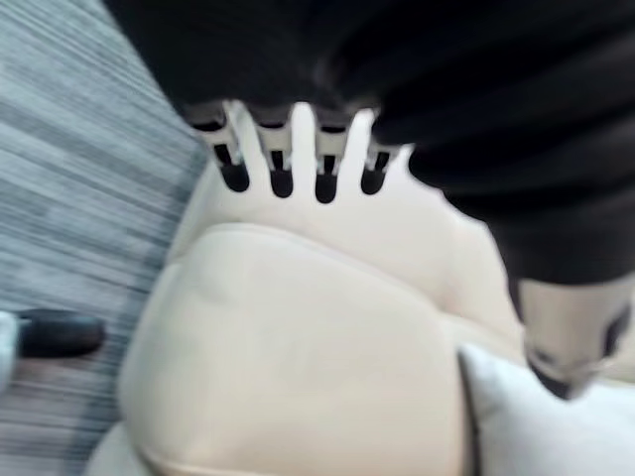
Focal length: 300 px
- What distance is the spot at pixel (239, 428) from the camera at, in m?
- 0.213 m
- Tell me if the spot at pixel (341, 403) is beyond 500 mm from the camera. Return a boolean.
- false
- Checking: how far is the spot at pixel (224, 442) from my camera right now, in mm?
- 207 mm
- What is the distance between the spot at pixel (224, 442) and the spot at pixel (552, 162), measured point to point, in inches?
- 9.5 in
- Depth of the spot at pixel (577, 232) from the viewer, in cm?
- 7.8 cm
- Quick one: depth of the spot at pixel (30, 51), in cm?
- 48.9 cm
